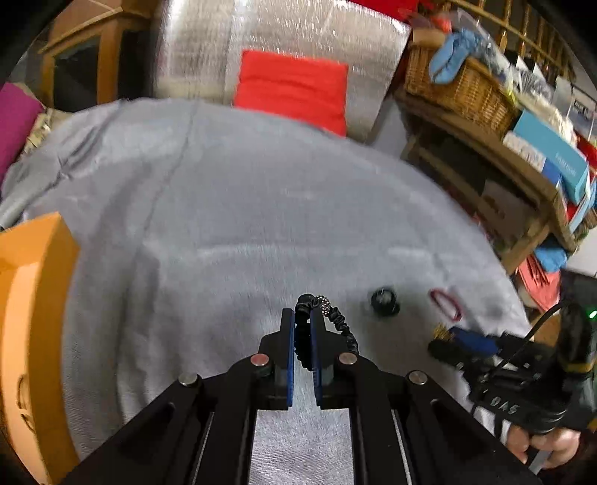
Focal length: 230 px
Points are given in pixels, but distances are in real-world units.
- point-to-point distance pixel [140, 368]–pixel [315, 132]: 0.67 m
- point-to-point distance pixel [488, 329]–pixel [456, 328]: 0.14 m
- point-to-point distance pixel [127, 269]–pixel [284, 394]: 0.22 m
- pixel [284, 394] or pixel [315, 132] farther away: Pixel [315, 132]
